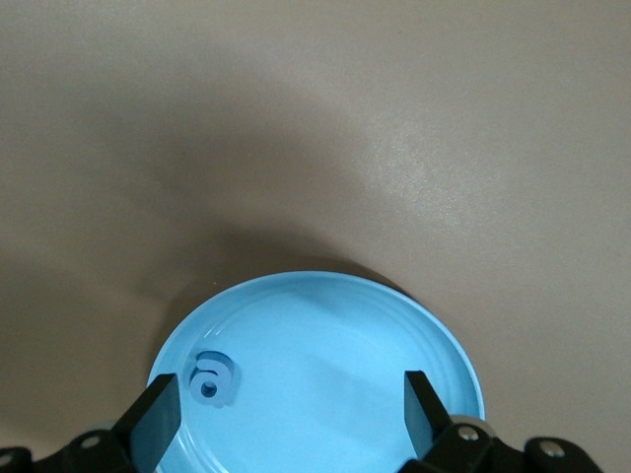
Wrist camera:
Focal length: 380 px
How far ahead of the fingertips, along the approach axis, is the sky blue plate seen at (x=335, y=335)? 6.4 cm
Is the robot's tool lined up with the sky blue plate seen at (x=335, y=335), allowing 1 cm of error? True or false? false
